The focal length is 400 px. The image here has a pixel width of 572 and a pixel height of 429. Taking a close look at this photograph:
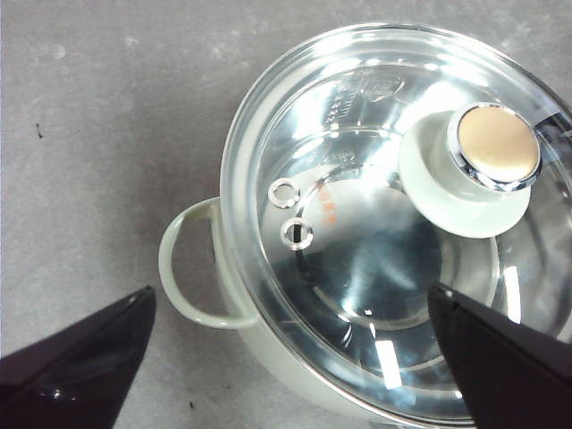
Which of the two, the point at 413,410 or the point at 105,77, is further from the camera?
the point at 105,77

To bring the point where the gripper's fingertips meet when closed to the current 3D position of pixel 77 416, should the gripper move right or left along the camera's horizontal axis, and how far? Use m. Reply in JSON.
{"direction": "left", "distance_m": 0.048}

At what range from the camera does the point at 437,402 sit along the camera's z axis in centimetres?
19.6

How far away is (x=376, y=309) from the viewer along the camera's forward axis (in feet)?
1.05

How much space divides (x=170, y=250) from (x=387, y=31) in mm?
195

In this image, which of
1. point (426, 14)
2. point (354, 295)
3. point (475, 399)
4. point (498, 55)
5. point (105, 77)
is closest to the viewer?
point (475, 399)

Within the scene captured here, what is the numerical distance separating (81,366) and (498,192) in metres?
0.17

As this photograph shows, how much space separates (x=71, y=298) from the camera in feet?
1.03

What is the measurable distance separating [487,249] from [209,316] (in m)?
0.23

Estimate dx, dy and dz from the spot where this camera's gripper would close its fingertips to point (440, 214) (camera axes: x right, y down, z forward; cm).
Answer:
(6.9, -2.7, 5.9)

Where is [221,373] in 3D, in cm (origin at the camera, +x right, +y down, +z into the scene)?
(-5.5, 12.1, 31.3)

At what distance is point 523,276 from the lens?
0.29 m

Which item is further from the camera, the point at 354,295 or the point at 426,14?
the point at 426,14

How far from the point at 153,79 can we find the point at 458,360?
373 millimetres

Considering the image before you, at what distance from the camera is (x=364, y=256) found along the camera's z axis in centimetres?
33.3

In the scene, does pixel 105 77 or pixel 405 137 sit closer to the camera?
pixel 405 137

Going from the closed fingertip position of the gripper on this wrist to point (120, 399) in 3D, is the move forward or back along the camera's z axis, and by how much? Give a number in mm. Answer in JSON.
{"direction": "back", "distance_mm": 23}

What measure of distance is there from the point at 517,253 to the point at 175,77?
0.34 metres

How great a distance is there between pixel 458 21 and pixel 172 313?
0.45 metres

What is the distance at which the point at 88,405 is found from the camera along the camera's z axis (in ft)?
0.31

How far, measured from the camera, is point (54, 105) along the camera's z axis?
0.37 m

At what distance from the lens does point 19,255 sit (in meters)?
0.32

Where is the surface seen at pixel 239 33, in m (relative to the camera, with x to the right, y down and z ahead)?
(-0.056, -0.189, 0.424)

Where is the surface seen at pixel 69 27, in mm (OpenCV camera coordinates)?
(-220, -185, 401)

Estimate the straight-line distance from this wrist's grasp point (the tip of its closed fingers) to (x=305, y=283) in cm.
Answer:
17.2

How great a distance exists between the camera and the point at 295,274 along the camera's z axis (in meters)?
0.30

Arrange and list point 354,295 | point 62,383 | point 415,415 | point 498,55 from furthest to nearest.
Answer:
point 354,295 → point 498,55 → point 415,415 → point 62,383
